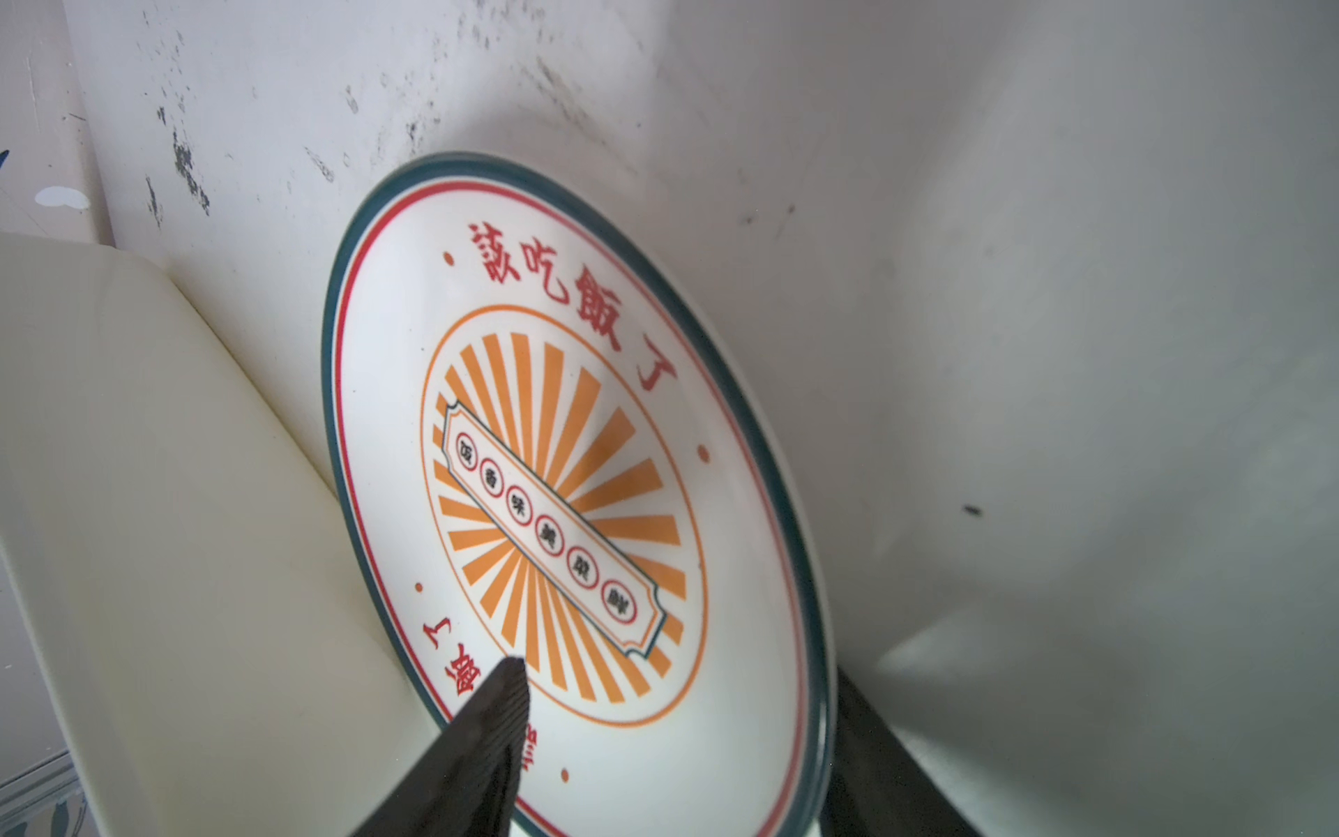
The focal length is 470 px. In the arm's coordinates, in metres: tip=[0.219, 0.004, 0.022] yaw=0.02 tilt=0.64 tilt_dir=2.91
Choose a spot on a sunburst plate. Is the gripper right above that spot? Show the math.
Sunburst plate: pixel (564, 471)
Spot straight below the gripper: (681, 666)
Offset right in the picture: about -0.034 m
Offset up in the picture: about 0.032 m
Picture right, in the arm's axes = (cos(yaw), sin(yaw)) = (cos(0.02), sin(0.02)) = (1.000, 0.020)
Picture up, in the arm's axes = (-sin(yaw), cos(yaw)) = (-0.020, 1.000)
Move = offset right * picture right + offset up * picture up = -0.034 * (1.000, 0.020) + 0.032 * (-0.020, 1.000) = (-0.035, 0.031) m
New position = tip + move = (0.219, 0.004) + (-0.035, 0.031) = (0.184, 0.035) m
Distance to move = sqrt((-0.035)^2 + 0.031^2) = 0.047 m
Lined up (within 0.02 m)? 0.047 >= 0.02, so no
